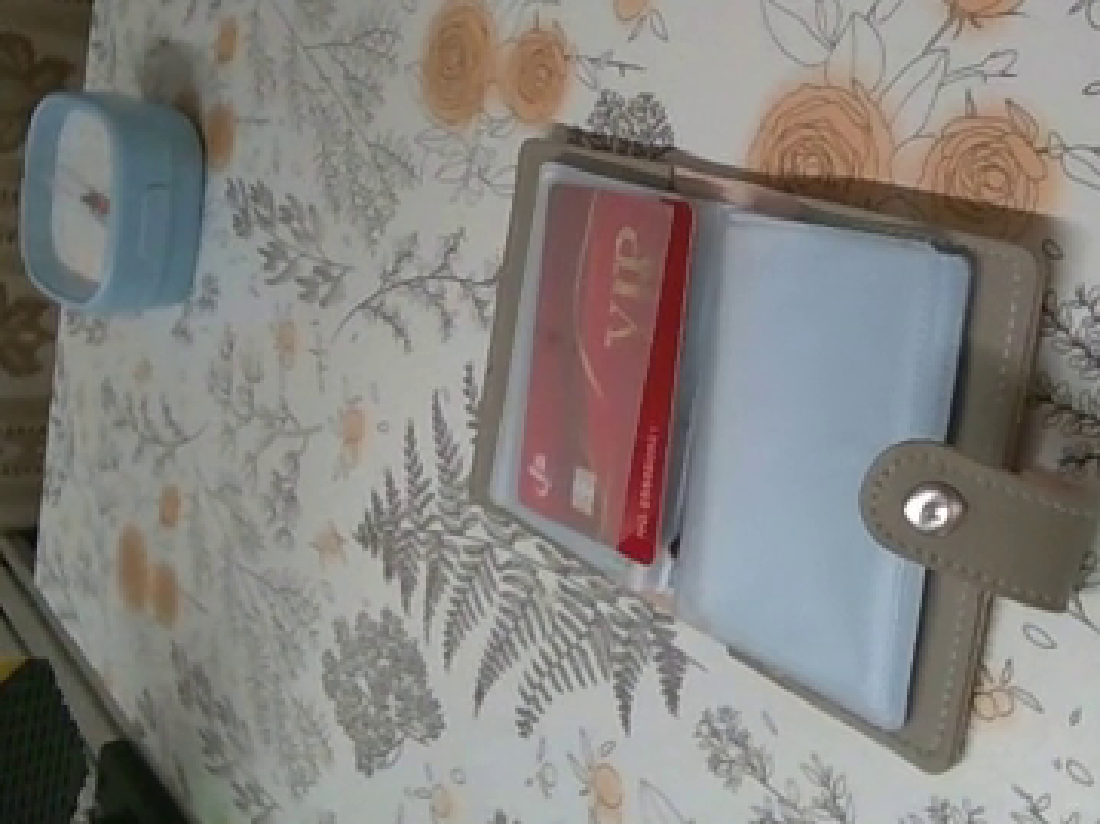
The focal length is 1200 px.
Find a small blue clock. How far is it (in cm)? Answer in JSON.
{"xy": [108, 203], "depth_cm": 49.3}
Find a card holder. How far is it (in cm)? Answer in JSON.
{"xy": [939, 510], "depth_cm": 20.4}
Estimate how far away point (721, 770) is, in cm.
27.4
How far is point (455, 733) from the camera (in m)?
0.354
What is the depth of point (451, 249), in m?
0.365
